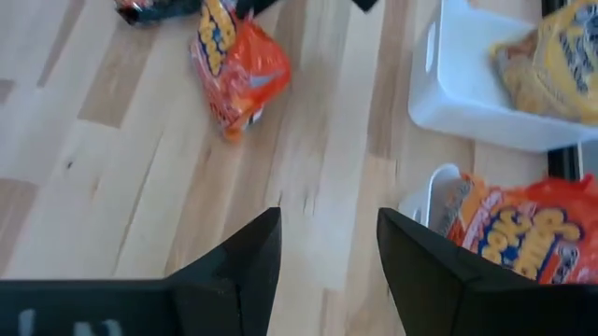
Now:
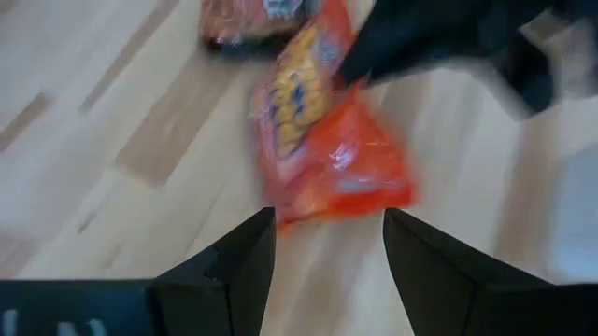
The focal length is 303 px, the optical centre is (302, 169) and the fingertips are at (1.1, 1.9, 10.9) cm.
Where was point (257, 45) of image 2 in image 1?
[165, 6]
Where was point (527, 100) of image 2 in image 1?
[359, 3]
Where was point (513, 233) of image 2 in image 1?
[383, 108]
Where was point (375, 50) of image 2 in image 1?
out of view
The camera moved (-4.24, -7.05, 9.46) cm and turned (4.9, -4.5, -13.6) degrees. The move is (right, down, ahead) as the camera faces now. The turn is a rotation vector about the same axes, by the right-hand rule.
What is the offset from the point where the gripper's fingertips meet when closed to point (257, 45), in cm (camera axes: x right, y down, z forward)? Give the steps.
Match in image 1: (165, 6)
Lens distortion: small, but the parallax is too slight for a reliable depth
Estimated depth ≈ 26.7 cm
Right of the camera = (x − centre x) × depth ÷ focal length = (257 − 302) × 26.7 ÷ 303 = -4.0 cm
Down from the camera = (y − centre y) × depth ÷ focal length = (45 − 169) × 26.7 ÷ 303 = -10.9 cm
From the fingertips = (right, down, depth) − fingertips = (-4.0, -10.9, 26.7) − (1.1, 1.9, 10.9) = (-5.1, -12.8, 15.8) cm
Between the fingers? no
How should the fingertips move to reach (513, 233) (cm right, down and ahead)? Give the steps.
Match in image 1: (383, 108)
Lens distortion: small
Corrected for the turn = (383, 108) rotated by (-4.9, 4.5, 13.6) degrees = (417, 157)
Disparity in x = 417 − 513 = -96 px
Pixels from centre = 417 − 302 = 115 px
Depth = (focal length × move right − pixels from centre × move ahead) ÷ disparity = (303 × (-4.24) − 115 × 9.46) ÷ (-96) = (-1284.72 − 1087.9) ÷ (-96) = -2372.62 ÷ (-96) = 24.7 cm
Right of the camera ≈ 17.5 cm
Down from the camera ≈ 5.3 cm
From the fingertips = (right, down, depth) − fingertips = (17.5, 5.3, 24.7) − (1.1, 1.9, 10.9) = (16.4, 3.4, 13.8) cm
Between the fingers? no
